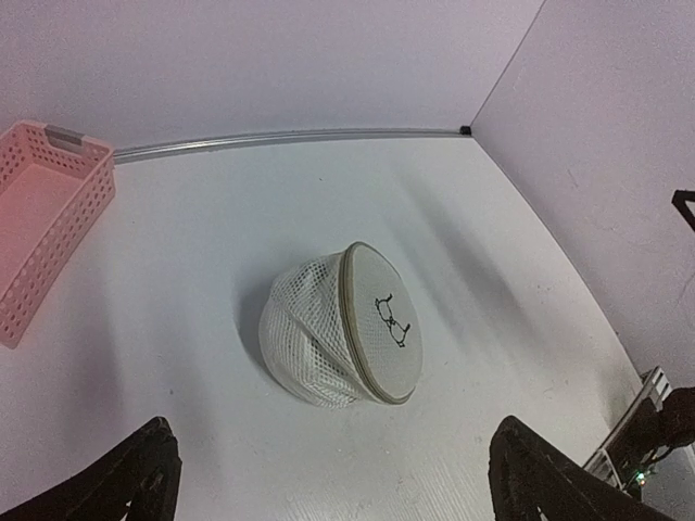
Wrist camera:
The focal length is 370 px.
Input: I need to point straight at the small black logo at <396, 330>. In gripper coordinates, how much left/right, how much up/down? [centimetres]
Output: Right: 5.9 centimetres, down: 13.5 centimetres
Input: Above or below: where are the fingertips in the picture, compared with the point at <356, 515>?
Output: Above
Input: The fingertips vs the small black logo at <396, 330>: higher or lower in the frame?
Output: Lower
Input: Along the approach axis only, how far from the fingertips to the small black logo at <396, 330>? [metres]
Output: 0.233 metres
